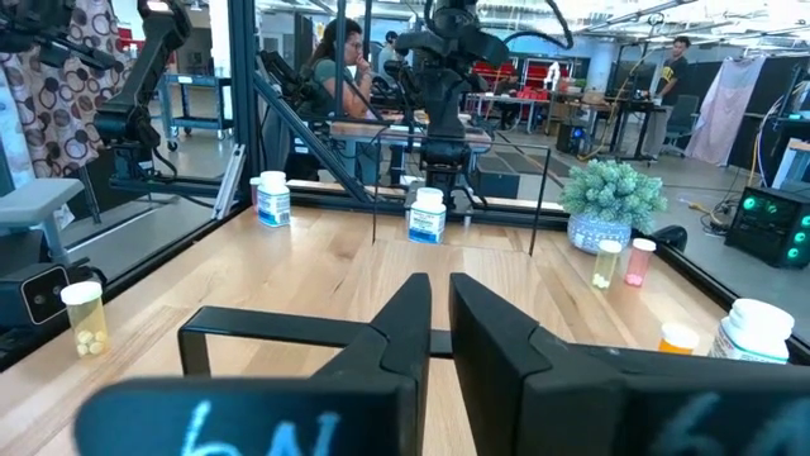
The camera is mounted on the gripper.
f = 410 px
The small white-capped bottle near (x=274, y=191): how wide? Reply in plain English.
Probably around 0.051m.

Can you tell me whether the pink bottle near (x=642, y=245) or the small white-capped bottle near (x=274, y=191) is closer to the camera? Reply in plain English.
The pink bottle is in front.

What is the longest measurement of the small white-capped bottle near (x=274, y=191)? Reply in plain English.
I'd put the small white-capped bottle near (x=274, y=191) at 0.090m.

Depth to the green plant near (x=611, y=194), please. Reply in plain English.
Approximately 0.599m.

